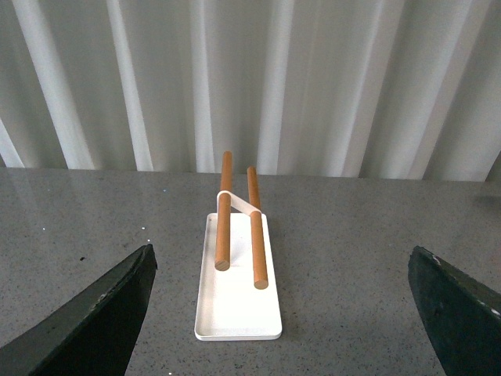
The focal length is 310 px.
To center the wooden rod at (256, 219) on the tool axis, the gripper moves 0.1 centimeters left and 16.3 centimeters down.
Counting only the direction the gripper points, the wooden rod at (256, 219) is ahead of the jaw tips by 25.6 centimeters.
